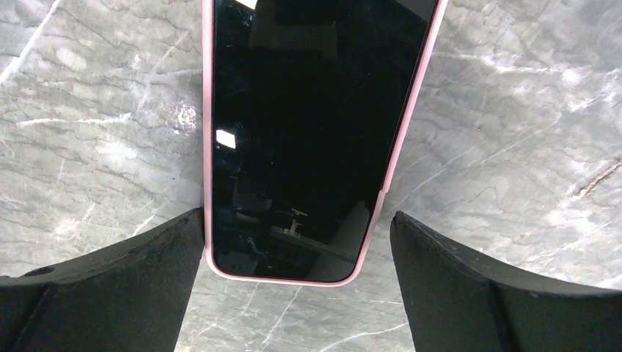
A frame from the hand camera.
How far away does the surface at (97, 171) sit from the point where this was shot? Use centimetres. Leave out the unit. 13.9
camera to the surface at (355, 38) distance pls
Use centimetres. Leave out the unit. 10.8
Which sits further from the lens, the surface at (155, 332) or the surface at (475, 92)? surface at (475, 92)
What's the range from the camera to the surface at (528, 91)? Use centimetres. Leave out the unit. 12.5
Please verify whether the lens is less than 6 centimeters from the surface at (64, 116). nope
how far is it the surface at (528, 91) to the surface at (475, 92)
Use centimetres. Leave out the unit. 2.1
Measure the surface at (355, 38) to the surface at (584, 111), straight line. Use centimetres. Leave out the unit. 10.3
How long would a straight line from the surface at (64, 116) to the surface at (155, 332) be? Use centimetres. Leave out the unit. 9.3
